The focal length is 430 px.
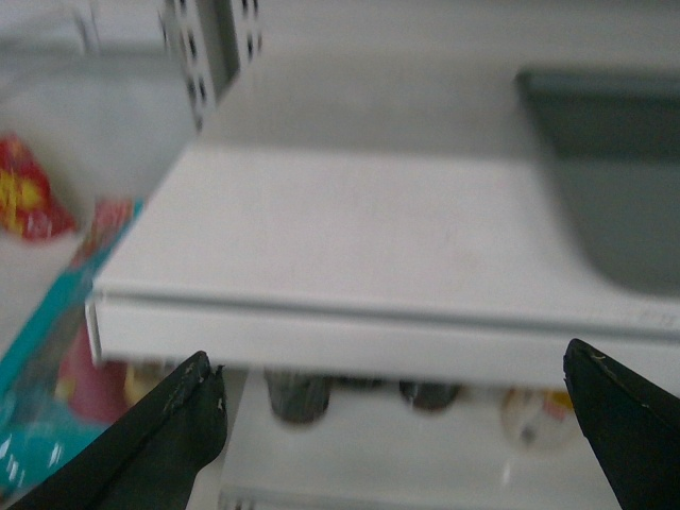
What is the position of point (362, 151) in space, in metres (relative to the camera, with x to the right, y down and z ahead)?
(0.010, -0.081, 0.311)

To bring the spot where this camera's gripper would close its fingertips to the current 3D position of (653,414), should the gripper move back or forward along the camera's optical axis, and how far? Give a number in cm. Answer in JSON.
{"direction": "back", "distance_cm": 2.7}

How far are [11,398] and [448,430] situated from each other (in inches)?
16.86

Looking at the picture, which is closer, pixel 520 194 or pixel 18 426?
pixel 520 194

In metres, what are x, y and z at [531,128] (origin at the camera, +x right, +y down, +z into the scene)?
(0.144, -0.106, 0.335)

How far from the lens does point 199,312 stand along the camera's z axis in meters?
0.207

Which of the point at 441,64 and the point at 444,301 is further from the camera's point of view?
the point at 441,64

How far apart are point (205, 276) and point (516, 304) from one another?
6.11 inches

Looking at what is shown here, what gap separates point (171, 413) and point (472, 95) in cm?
37.9

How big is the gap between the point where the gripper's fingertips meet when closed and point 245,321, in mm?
120

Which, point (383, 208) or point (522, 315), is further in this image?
point (383, 208)

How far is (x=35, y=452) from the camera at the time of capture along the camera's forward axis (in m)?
0.353

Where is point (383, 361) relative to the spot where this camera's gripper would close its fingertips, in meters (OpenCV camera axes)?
(0.008, 0.026, 0.108)

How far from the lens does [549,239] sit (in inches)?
9.41

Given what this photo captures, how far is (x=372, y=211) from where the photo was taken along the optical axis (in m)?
0.258

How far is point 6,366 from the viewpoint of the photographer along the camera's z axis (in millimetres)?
421

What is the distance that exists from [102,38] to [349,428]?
48.0 centimetres

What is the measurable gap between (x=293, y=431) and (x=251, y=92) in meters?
0.347

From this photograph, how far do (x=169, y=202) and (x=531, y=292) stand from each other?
0.705 ft

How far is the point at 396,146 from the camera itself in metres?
0.317

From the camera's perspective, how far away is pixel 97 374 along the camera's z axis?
392mm

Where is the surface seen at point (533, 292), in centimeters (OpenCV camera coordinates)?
(9.2, 1.5, 21.0)

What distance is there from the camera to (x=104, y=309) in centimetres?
20.9

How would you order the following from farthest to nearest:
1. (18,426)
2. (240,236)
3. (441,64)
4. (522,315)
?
(441,64) → (18,426) → (240,236) → (522,315)

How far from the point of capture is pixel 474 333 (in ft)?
0.655

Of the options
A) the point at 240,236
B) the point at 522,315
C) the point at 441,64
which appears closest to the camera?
the point at 522,315

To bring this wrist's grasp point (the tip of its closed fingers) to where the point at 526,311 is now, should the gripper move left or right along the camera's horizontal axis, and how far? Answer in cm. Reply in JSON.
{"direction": "right", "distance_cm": 7.6}
